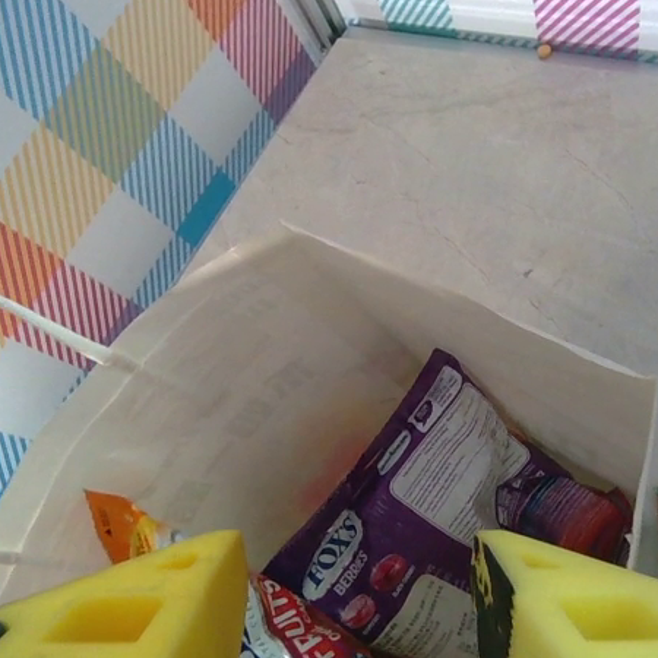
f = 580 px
<question>If this photo were rotated 180 degrees, which side of the orange packet @ (129, 532) would the purple foil packet @ (379, 560) be on: right or left?</question>
<answer>left</answer>
<question>Counting sideways only, which of the orange packet @ (129, 532) or the purple foil packet @ (379, 560) sits farther from the right side of the frame?</question>
<answer>the orange packet</answer>
